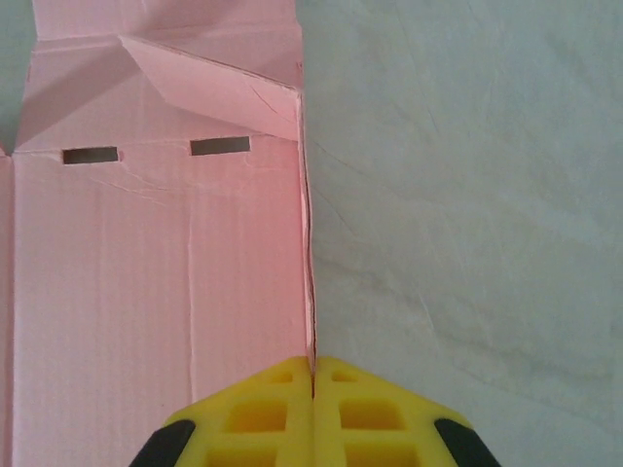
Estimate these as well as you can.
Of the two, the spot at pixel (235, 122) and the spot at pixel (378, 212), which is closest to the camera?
the spot at pixel (235, 122)
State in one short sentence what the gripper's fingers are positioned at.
The gripper's fingers are at the upright right edge of the pink cardboard box.
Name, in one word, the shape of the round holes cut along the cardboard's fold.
Rectangular
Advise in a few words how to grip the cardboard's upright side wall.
Pinch it gently to avoid creasing.
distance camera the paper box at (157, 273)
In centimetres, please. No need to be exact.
approx. 13 cm
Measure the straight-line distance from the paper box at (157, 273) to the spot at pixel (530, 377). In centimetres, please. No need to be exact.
approx. 16 cm
